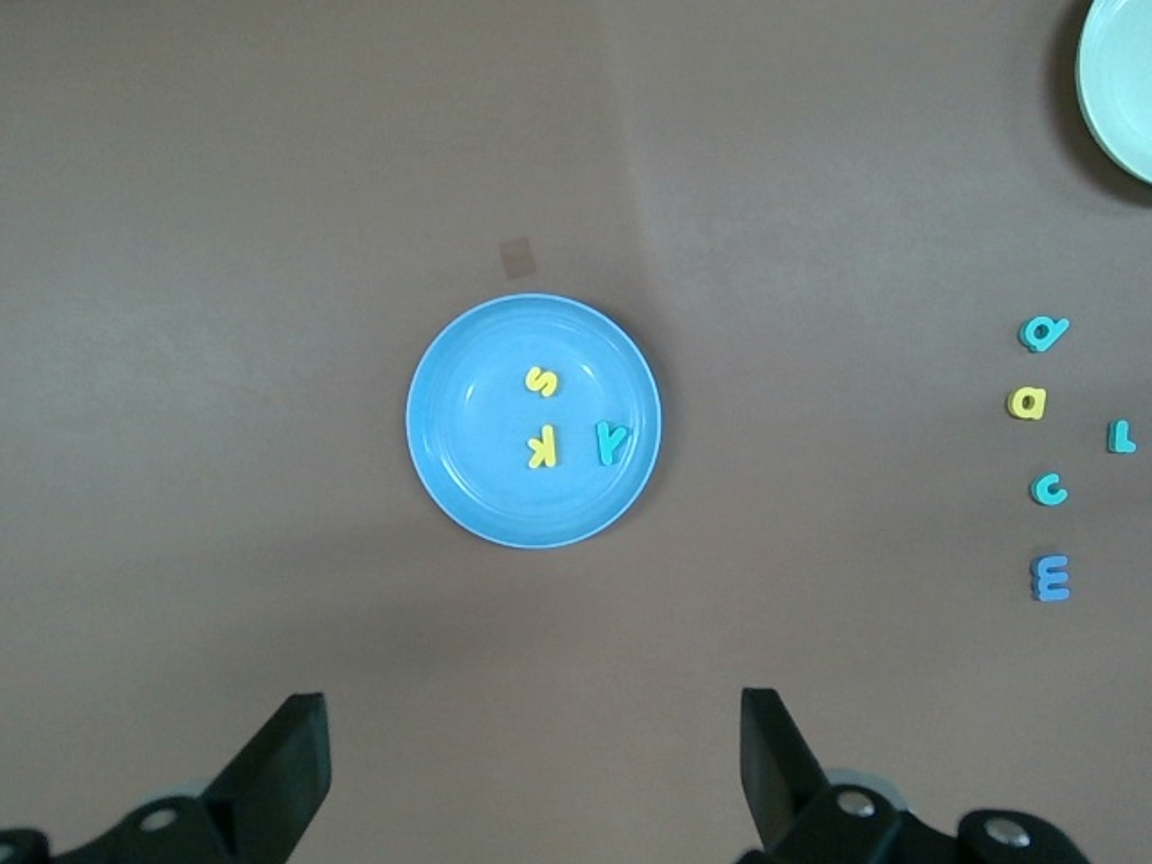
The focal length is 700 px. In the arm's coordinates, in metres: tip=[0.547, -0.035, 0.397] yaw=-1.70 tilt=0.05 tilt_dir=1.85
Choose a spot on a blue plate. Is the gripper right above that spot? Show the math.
Blue plate: at (530, 378)
Where the gripper would land: (590, 464)
Error right in the picture ≈ -0.047 m
Error up in the picture ≈ 0.069 m
Picture right, in the arm's axes = (cos(yaw), sin(yaw)) = (cos(-1.70), sin(-1.70)) = (-0.129, -0.992)
Picture up, in the arm's axes = (-sin(yaw), cos(yaw)) = (0.992, -0.129)
Move = error right × picture right + error up × picture up = -0.047 × (-0.129, -0.992) + 0.069 × (0.992, -0.129) = (0.075, 0.038) m
Target = tip + move = (0.547, -0.035) + (0.075, 0.038) = (0.622, 0.003) m
Length of the move = √(0.075² + 0.038²) = 0.084 m
Lined up (within 0.02 m)? 0.084 ≥ 0.02, so no
